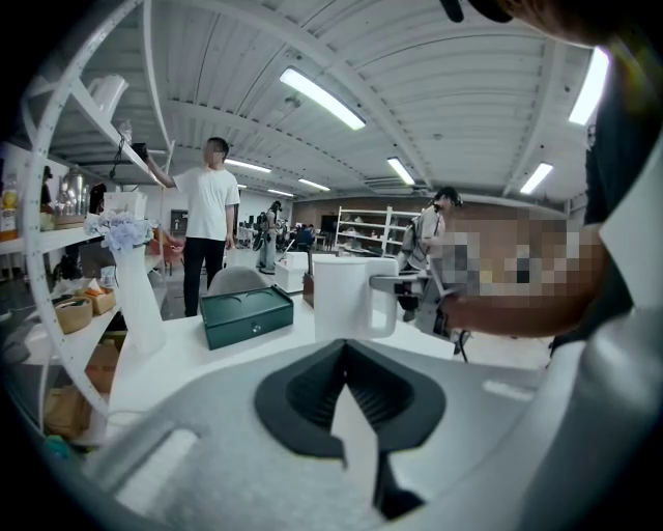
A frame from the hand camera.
Operator: pixel (420, 202) further from lens than the kettle at (347, 296)
Robot: yes
Operator: Quick one: how much further out is pixel (432, 164) than pixel (304, 122)? Give it in cm.
Robot: 63 cm
Operator: what depth is pixel (320, 220) at
Give it in cm.
Robot: 567 cm
Operator: Figure out whether pixel (443, 165) or pixel (278, 179) is nearer the camera.
Robot: pixel (443, 165)
Operator: How far off is pixel (307, 238) from whoever took this picture? Give it in cm.
Robot: 429 cm
Operator: So how far is the kettle at (347, 296) from pixel (443, 165)? Give it in cm.
Robot: 393 cm
Operator: Can you estimate how far pixel (432, 164) is from pixel (420, 202)? Give it in cm.
Robot: 137 cm
